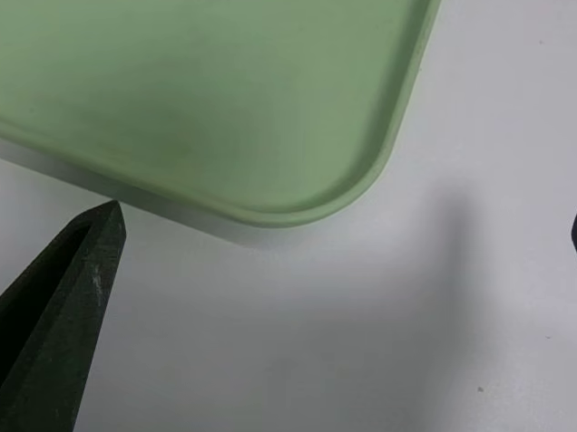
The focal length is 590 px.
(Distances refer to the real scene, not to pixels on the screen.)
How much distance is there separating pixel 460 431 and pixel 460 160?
3.14 inches

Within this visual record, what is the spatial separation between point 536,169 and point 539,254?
0.088ft

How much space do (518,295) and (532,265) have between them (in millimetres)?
11

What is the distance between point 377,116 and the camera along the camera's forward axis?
0.179 m

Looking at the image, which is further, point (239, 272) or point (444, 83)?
point (444, 83)

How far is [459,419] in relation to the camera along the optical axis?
159mm

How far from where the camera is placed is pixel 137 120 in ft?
0.569

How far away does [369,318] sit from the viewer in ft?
0.542

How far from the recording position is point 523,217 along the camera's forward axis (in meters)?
0.177

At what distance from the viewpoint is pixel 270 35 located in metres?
0.185

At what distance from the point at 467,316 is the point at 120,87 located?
12.1 centimetres

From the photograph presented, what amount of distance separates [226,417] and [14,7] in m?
0.136

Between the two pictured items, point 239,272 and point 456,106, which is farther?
point 456,106

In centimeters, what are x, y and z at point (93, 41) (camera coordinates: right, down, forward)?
(-5.8, -5.2, 17.9)

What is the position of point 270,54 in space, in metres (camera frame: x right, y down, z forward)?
(-0.005, -0.049, 0.183)

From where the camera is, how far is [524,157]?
0.183 meters

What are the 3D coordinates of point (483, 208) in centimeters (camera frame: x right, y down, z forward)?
(5.9, -0.2, 17.7)

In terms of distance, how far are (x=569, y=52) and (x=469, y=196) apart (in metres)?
0.064

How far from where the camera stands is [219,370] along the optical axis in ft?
0.518

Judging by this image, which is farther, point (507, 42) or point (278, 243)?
point (507, 42)

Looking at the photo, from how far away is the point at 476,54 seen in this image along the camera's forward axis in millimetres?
192
